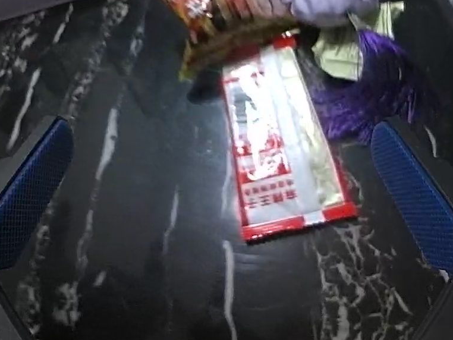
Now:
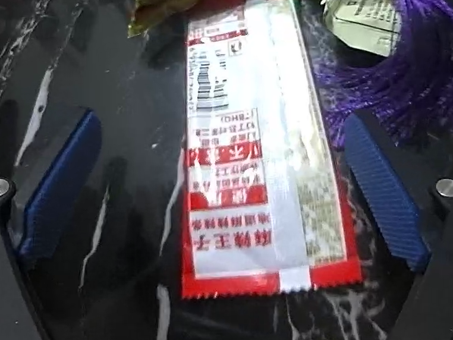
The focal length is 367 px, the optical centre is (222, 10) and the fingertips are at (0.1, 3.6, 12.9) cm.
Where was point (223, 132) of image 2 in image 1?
[257, 135]
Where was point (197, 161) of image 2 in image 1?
[242, 153]
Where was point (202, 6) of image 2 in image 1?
[231, 56]
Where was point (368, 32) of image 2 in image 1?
[344, 66]
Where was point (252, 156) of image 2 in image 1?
[277, 146]
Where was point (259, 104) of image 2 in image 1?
[278, 116]
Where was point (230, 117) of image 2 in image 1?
[260, 125]
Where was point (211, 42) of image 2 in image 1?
[241, 80]
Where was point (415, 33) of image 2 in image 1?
[372, 64]
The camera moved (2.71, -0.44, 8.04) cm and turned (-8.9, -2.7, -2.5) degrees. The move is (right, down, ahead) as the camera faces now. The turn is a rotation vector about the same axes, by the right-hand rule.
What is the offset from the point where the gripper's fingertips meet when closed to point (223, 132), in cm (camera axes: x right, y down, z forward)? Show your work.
In image 1: (257, 135)
Lens distortion: small
Without the rotation = (257, 135) rotated by (8.9, 2.7, 2.5) degrees = (269, 76)
Disparity in y = 76 − 132 = -56 px
Pixels from centre = 76 − 10 = 66 px
Depth = (focal length × move down − pixels from centre × move ahead) ÷ disparity = (367 × (-0.44) − 66 × 8.04) ÷ (-56) = (-161.48 − 530.64) ÷ (-56) = -692.12 ÷ (-56) = 12.4 cm
Right of the camera ≈ 0.0 cm
Down from the camera ≈ 4.3 cm
From the fingertips = (right, down, depth) − fingertips = (0.0, 4.3, 12.4) − (0.1, 3.6, 12.9) = (-0.1, 0.7, -0.5) cm
If I closed now, would that point be between the fingertips? yes
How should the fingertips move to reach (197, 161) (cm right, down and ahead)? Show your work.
In image 1: (242, 153)
Lens distortion: large, but it mostly cancels out here
Without the rotation = (242, 153) rotated by (8.9, 2.7, 2.5) degrees = (253, 92)
Disparity in y = 92 − 161 = -69 px
Pixels from centre = 92 − 10 = 82 px
Depth = (focal length × move down − pixels from centre × move ahead) ÷ disparity = (367 × (-0.44) − 82 × 8.04) ÷ (-69) = (-161.48 − 659.28) ÷ (-69) = -820.76 ÷ (-69) = 11.9 cm
Right of the camera ≈ -0.9 cm
Down from the camera ≈ 5.2 cm
From the fingertips = (right, down, depth) − fingertips = (-0.9, 5.2, 11.9) − (0.1, 3.6, 12.9) = (-1.0, 1.6, -1.0) cm
If I closed now, would that point be between the fingertips? maybe
